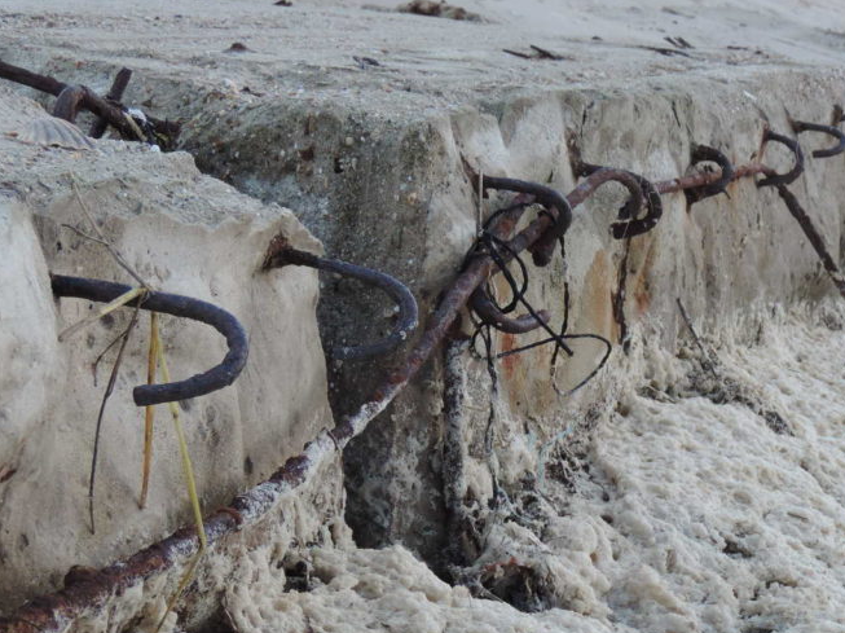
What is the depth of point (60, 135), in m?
1.614
